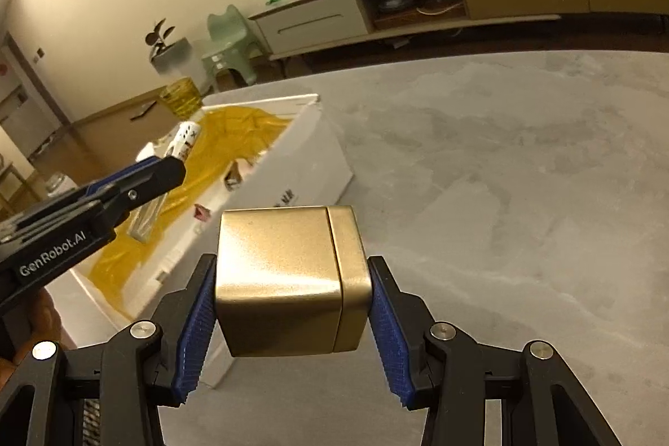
Is the gold box near 289,279 more than 0.02 m in width? (yes/no) yes
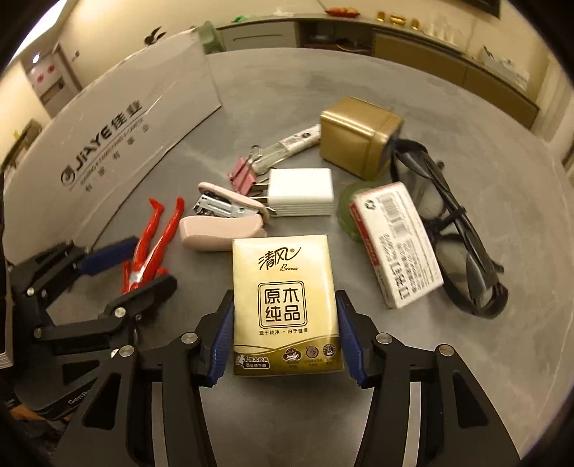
Is the white charger near 301,192 more than 0.02 m in width? (yes/no) yes
